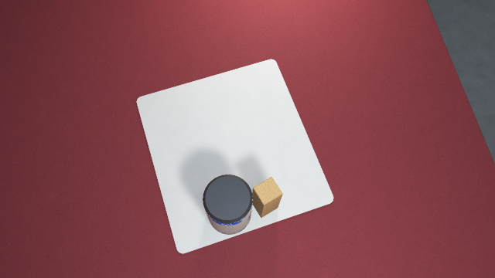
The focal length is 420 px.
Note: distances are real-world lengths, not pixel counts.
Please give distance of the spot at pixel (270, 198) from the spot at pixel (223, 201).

About 7.1 cm.

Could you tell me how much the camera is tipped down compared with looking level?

About 68°.

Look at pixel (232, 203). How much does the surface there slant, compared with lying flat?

About 0°.

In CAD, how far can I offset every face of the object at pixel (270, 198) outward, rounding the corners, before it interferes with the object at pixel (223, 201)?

About 0.5 cm.

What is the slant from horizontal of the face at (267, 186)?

About 0°.

